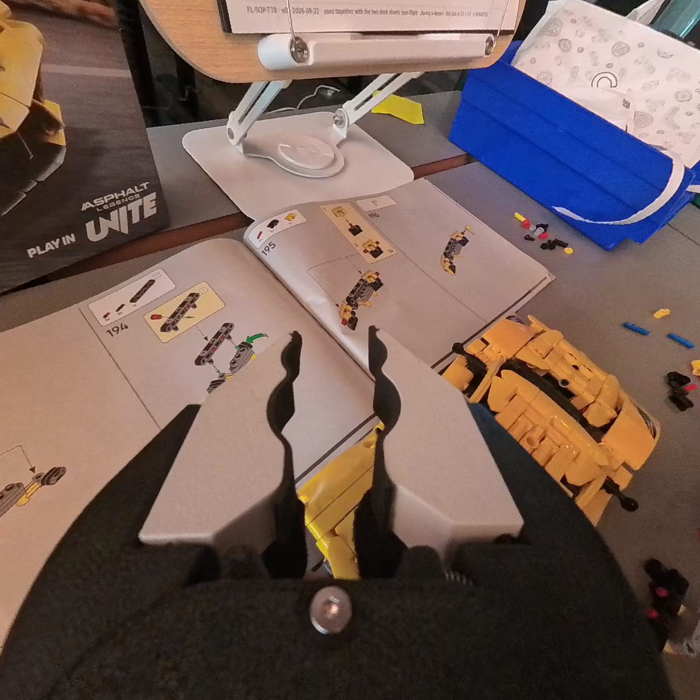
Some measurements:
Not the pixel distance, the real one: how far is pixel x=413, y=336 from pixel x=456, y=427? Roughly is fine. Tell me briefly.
Estimated: 19 cm.
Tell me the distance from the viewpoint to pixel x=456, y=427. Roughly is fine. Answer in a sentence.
The camera is 9 cm from pixel x=456, y=427.
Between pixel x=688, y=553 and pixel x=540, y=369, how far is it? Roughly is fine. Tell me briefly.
16 cm
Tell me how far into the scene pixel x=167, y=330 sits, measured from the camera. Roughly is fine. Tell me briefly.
Estimated at 23 cm.
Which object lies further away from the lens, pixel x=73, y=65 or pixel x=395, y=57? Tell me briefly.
Farther: pixel x=395, y=57
